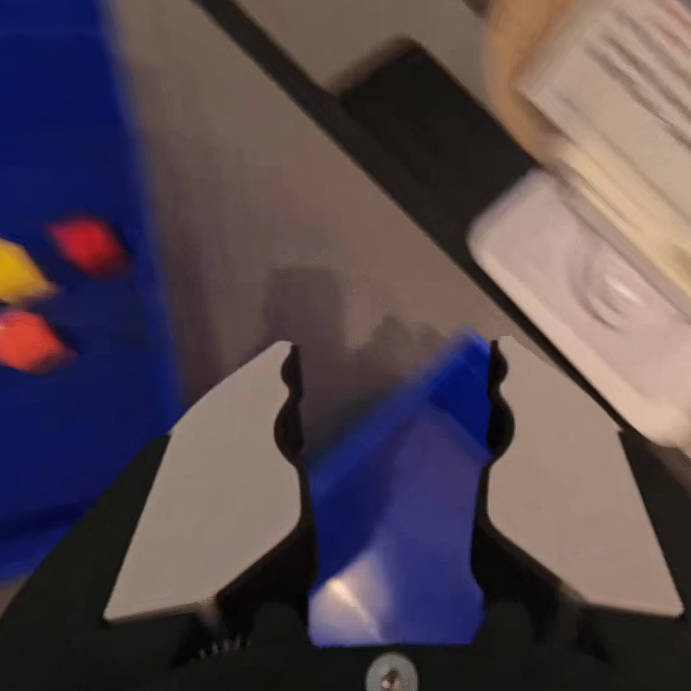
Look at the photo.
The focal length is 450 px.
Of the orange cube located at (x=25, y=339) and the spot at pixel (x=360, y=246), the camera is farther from the spot at pixel (x=360, y=246).
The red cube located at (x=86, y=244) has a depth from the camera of 29.7 centimetres.
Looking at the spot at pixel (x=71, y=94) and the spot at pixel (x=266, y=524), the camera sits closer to the spot at pixel (x=266, y=524).
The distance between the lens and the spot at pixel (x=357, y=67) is 37.6 centimetres.
